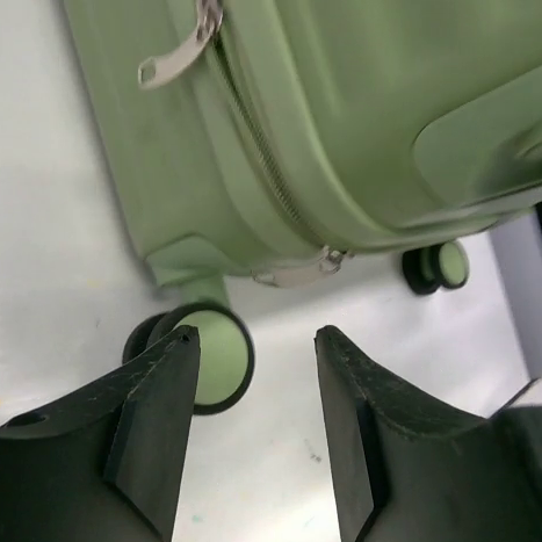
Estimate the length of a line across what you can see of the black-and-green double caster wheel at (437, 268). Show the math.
Actual size ≈ 7.2 cm
Edge pixels: (404, 276), (468, 262)
Size in pixels = sqrt((468 - 404)^2 + (276 - 262)^2) = 66 px
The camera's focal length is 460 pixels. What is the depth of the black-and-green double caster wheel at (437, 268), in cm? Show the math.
Distance = focal length * actual size / size in pixels = 460 * 7.2 / 66 = 50.2 cm
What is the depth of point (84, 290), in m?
0.23
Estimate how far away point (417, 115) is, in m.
0.13
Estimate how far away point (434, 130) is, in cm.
13.3
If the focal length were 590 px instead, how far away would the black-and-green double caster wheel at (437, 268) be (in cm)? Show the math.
Distance = focal length * actual size / size in pixels = 590 * 7.2 / 66 = 64.4 cm
